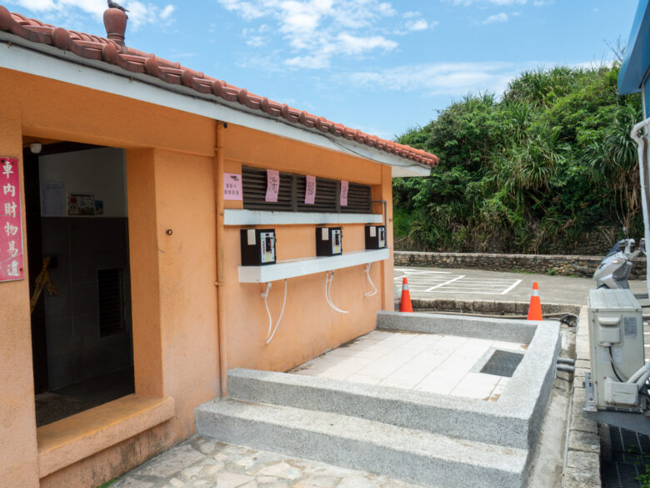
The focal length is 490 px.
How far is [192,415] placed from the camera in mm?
4539

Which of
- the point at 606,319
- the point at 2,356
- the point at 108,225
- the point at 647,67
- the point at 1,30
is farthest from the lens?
the point at 108,225

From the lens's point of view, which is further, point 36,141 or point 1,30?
point 36,141

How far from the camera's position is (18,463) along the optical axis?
10.3 ft

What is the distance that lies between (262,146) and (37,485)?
3.59 metres

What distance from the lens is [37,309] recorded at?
5137 millimetres

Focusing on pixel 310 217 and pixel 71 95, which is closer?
pixel 71 95

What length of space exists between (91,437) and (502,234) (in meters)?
17.8

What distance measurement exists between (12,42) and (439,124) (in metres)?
20.7

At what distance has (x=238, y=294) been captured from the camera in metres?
5.11

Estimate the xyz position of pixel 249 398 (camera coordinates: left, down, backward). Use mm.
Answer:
(722, 1476, -4738)

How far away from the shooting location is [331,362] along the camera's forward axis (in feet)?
20.5

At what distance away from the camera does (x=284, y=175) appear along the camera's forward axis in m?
5.96

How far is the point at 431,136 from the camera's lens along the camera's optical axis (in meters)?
21.9

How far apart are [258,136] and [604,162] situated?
573 inches

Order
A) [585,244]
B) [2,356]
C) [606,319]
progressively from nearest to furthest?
[2,356]
[606,319]
[585,244]

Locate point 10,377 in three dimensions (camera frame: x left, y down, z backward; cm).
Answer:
(200, 85, -315)

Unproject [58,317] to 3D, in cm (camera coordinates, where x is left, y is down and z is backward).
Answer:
(290, 80, -538)

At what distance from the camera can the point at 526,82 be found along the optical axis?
23.1 m

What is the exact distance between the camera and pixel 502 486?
10.9 ft

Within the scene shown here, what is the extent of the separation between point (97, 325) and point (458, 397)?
13.7 feet

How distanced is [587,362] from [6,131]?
20.9 feet

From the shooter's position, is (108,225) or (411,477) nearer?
(411,477)
